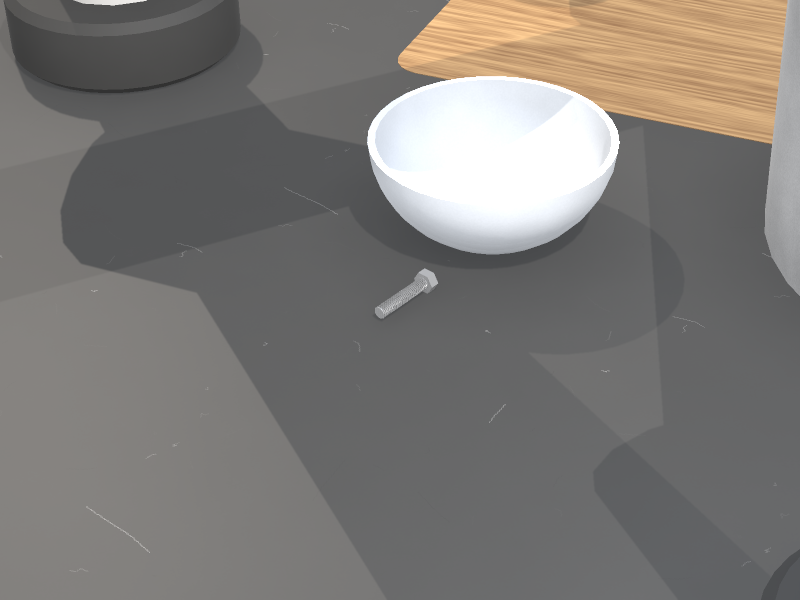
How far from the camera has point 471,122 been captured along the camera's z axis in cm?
66.7

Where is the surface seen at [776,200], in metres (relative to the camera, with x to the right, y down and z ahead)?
(0.143, -0.038, 0.612)

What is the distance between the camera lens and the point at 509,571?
493 millimetres

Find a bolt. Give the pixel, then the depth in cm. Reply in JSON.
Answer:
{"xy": [409, 292], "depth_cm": 60.1}

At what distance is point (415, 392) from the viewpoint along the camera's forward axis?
563 millimetres

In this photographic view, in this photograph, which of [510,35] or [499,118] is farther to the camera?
[510,35]

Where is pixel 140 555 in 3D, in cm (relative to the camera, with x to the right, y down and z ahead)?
(-8.1, 8.0, 50.1)

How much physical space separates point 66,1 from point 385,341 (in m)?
0.260

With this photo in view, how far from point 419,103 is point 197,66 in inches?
5.41

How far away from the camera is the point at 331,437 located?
54.4 cm

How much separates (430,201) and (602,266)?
0.077m

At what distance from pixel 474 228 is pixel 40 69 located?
254 millimetres

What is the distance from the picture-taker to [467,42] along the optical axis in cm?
77.2

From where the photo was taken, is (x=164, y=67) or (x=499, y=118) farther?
(x=164, y=67)

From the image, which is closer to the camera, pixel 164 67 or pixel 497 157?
pixel 497 157

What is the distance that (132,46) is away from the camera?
0.722m

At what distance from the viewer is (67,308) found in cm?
60.6

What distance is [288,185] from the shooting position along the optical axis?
67.3 cm
